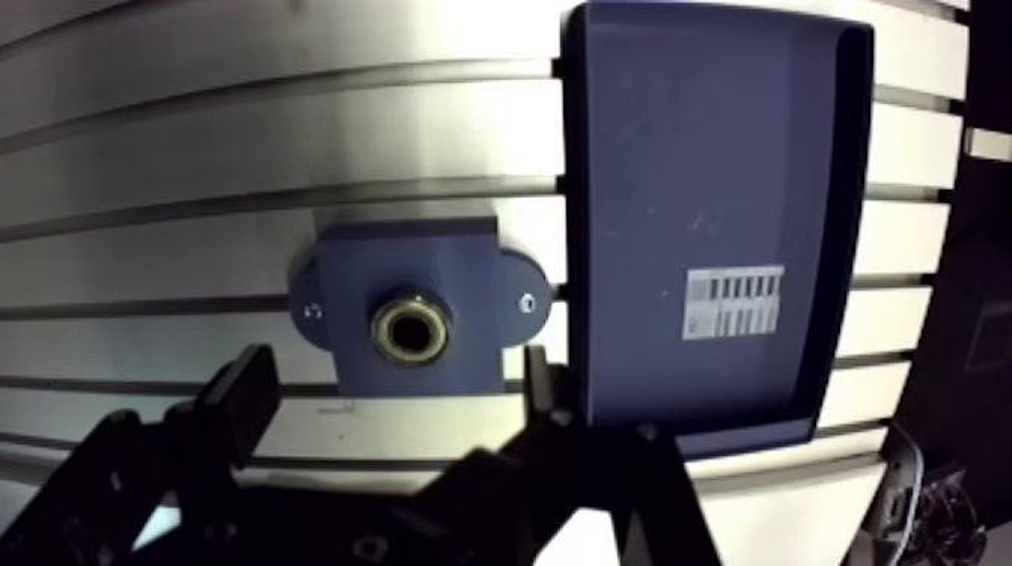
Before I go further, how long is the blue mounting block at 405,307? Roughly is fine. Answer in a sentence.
Taking its longest dimension, the blue mounting block at 405,307 measures about 12 centimetres.
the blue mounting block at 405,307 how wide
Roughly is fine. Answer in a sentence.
From the image, the width of the blue mounting block at 405,307 is estimated at 8 centimetres.
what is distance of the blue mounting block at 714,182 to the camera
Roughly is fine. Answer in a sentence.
The range from the camera to the blue mounting block at 714,182 is 23 centimetres.
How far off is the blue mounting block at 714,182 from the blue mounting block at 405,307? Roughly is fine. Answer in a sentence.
Measured point to point, the blue mounting block at 405,307 and the blue mounting block at 714,182 are 14 centimetres apart.
